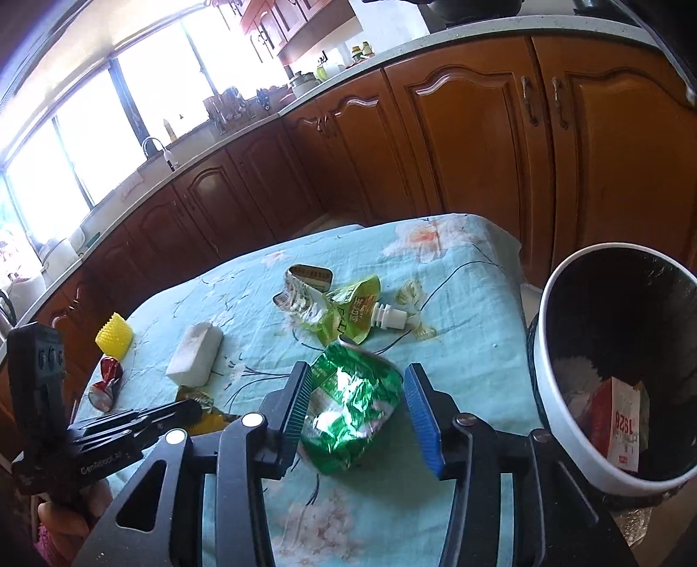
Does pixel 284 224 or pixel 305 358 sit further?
pixel 284 224

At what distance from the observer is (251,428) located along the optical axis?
7.2 cm

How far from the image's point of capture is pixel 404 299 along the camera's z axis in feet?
0.762

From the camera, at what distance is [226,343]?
291 mm

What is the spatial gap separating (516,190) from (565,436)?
64.0cm

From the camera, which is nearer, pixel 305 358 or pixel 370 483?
pixel 370 483

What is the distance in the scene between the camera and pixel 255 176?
1321mm

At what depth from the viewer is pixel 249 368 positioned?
242 mm

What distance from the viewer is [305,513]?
12.6cm

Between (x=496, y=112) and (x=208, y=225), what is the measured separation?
55.80 inches

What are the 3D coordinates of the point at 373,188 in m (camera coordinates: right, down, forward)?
(0.083, -0.467, 1.062)

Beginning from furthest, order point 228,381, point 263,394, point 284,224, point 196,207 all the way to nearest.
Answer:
point 284,224 → point 196,207 → point 228,381 → point 263,394

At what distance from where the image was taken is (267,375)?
0.228 meters

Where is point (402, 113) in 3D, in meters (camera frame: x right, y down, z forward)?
(0.145, -0.560, 0.659)

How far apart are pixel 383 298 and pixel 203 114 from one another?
6.846 feet

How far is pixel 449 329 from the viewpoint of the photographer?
0.190 metres

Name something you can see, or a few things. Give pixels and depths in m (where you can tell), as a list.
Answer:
- red wrapper [107,382]
- can [353,410]: 0.135 m
- white bin [619,371]
- yellow ribbed cup [114,338]

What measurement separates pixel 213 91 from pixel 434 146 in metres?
1.882
